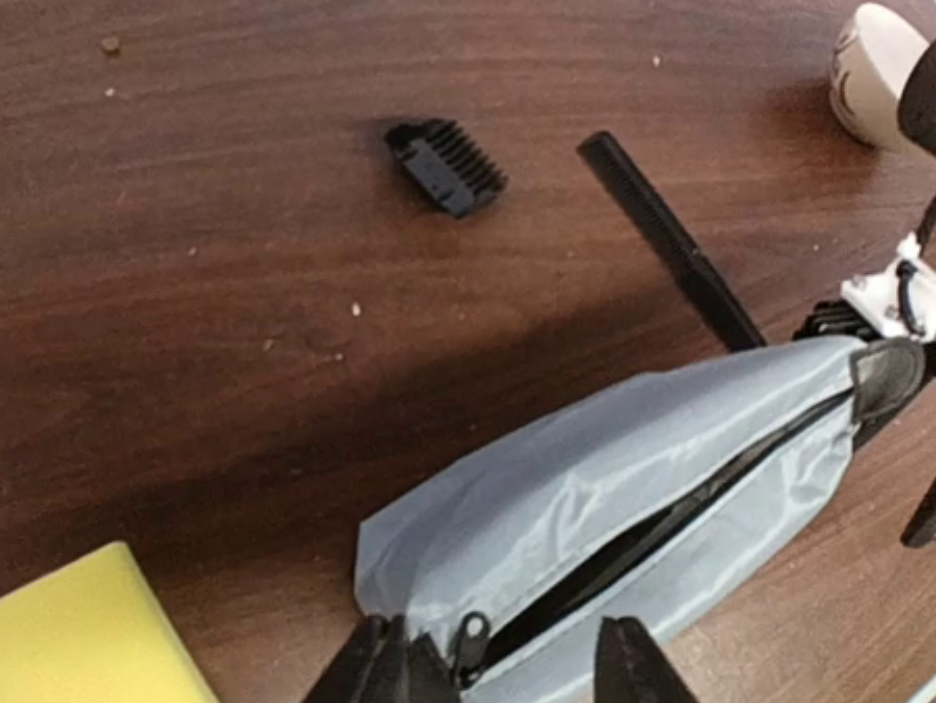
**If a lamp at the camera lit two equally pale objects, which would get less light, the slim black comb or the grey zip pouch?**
the slim black comb

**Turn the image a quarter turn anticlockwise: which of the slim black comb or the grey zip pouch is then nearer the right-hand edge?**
the grey zip pouch

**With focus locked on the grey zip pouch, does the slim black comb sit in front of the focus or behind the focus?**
behind the focus

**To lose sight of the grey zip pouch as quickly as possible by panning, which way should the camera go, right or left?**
left

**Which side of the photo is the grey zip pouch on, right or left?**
right

